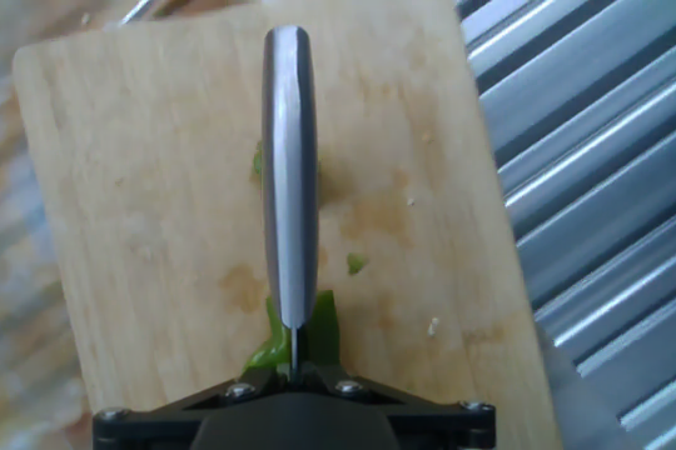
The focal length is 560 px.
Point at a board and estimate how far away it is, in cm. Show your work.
Position in the image: (139, 94)
Edges: (66, 298), (501, 200)
Span in pixels = sqrt((501 - 66)^2 + (298 - 200)^2) = 446 px
Real span: about 23.3 cm
Depth = focal length * real span / span in pixels = 560 * 23.3 / 446 = 29.3 cm
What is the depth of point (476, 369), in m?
0.295
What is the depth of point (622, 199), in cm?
31.6
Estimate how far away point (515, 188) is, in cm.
31.5
